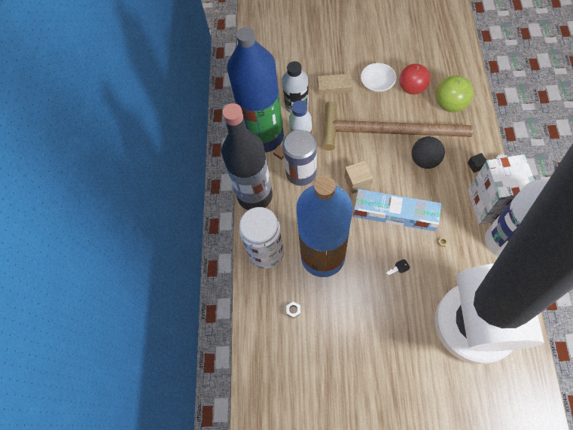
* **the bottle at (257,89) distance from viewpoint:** 35.0 inches
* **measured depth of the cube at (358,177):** 39.6 inches
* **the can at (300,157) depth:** 37.1 inches
